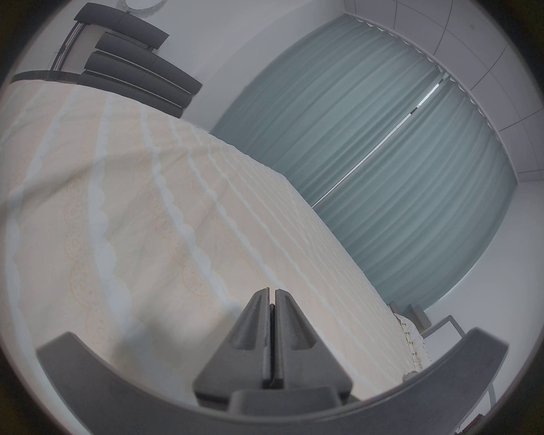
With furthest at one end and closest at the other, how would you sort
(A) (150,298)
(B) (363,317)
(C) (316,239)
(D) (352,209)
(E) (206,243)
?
(D) (352,209)
(C) (316,239)
(B) (363,317)
(E) (206,243)
(A) (150,298)

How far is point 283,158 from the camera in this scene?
1.378 meters

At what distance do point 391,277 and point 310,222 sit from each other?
3.896 ft

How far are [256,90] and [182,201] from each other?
1.985 m

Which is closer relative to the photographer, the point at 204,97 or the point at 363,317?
the point at 363,317

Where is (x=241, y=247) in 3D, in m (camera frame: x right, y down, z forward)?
(-0.037, 0.038, 0.182)

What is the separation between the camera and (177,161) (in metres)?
0.196

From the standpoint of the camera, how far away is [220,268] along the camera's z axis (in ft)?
0.442

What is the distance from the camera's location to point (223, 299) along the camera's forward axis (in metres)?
0.113

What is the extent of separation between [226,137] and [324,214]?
1451 millimetres

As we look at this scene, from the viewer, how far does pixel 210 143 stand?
14.56 inches

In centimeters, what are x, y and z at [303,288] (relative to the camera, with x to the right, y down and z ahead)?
(5.1, 11.4, 21.9)

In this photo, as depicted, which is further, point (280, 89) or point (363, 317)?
point (280, 89)

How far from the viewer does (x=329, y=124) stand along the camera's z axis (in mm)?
1175

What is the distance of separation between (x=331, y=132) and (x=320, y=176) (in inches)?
16.99

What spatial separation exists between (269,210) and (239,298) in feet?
0.786

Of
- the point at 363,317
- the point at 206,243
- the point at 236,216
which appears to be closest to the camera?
the point at 206,243

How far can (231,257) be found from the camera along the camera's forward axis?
15.6cm

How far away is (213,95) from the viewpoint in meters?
1.359

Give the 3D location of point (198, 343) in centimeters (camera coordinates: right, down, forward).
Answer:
(-4.9, 8.5, 7.3)

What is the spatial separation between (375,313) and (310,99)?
1.755 m

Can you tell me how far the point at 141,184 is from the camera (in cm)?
11.9

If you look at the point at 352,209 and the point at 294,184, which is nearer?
the point at 352,209
